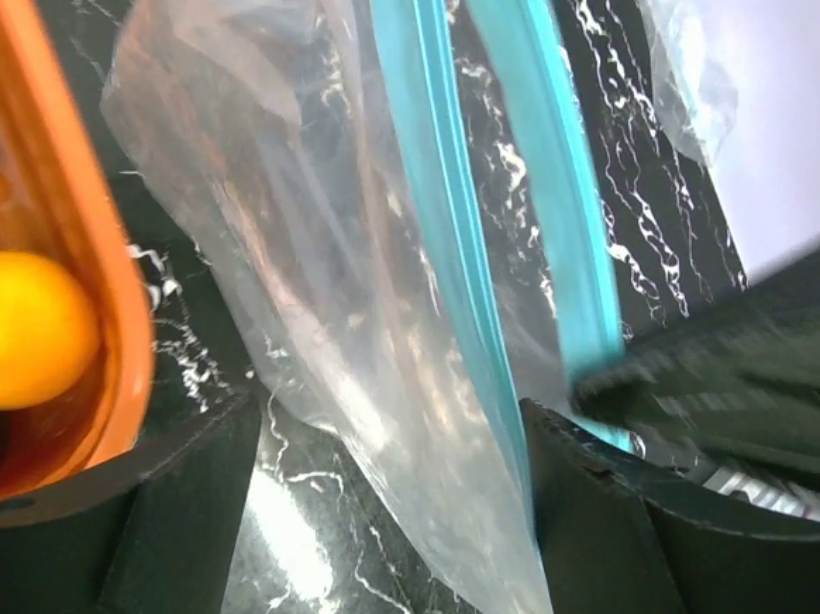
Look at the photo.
Align with the food at x=20, y=334: left or right?
left

how much further forward from the gripper tips to the food at x=20, y=334
(in cm) Number only.
5.3

I need to line up with the orange basket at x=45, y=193. How far sideways, in cm? Number only. Positive means right.
-17.2

The orange basket: how far in front of the fingers, along the direction the hand points, in cm? Number only.
14.8

